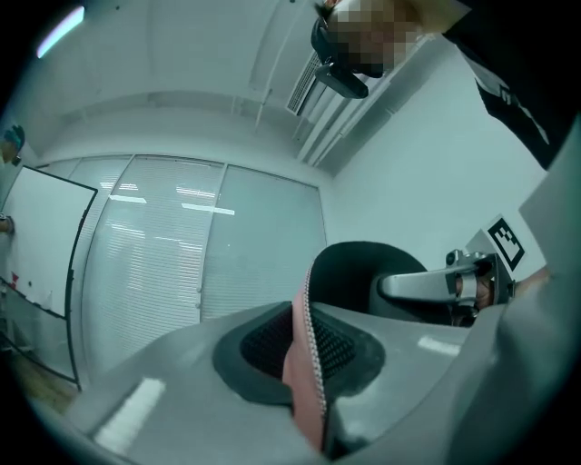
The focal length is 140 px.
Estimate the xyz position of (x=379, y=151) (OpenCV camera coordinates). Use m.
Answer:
(0.926, -0.840, 1.160)

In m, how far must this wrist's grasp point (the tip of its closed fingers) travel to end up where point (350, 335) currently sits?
0.059

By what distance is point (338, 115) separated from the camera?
1183mm

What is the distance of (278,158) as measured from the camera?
63.69 inches

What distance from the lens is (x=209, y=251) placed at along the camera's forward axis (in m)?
0.944

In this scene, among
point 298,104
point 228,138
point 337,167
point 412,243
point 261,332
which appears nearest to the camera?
point 261,332

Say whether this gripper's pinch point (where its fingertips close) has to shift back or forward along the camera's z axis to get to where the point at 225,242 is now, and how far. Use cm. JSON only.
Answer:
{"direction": "forward", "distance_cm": 90.9}

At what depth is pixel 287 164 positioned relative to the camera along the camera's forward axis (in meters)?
1.633

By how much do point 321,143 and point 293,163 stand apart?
44.1 cm

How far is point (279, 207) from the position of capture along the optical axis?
133.4cm

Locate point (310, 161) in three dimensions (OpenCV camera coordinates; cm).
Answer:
(26.0, -96.2, 173.7)

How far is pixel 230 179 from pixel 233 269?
87.3 cm

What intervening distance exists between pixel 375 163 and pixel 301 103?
995 millimetres

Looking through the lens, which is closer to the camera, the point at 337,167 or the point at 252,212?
the point at 252,212

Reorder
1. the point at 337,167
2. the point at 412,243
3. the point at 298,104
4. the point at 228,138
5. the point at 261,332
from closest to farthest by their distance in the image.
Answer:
the point at 261,332 < the point at 412,243 < the point at 298,104 < the point at 228,138 < the point at 337,167

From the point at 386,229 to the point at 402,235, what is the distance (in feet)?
0.511

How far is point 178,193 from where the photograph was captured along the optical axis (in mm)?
1001

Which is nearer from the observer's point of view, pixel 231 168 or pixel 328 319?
pixel 328 319

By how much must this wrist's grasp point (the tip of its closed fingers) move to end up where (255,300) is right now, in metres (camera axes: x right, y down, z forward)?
(-0.270, 0.454, 0.827)

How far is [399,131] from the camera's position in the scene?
931 millimetres

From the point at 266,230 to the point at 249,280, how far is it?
0.445m

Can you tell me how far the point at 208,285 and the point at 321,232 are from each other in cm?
112.8

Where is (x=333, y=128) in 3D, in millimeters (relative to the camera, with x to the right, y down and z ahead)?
(481, -1167, 1297)

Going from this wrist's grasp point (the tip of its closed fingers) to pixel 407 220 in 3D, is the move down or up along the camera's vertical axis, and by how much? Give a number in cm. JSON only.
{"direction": "up", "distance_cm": 14.0}

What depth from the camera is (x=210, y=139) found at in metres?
1.346

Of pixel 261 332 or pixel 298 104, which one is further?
pixel 298 104

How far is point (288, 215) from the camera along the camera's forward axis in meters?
1.334
